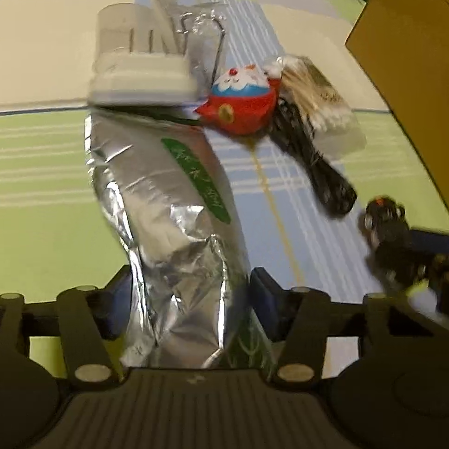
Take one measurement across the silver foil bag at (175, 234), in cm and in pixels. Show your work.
Actual size ≈ 5.2 cm
Opposite edges: (122, 244), (239, 224)
Size in the image = √((239 - 122)² + (244 - 224)²) = 119 px
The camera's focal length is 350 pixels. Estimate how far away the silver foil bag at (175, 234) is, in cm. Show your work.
Distance from the camera = focal length × actual size / size in the image = 350 × 5.2 / 119 = 15.3 cm
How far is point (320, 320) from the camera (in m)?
0.082
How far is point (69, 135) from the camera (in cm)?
21.7
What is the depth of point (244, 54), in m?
0.304
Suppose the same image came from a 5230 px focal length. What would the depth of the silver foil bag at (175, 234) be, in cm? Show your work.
Distance from the camera = focal length × actual size / size in the image = 5230 × 5.2 / 119 = 228.5 cm
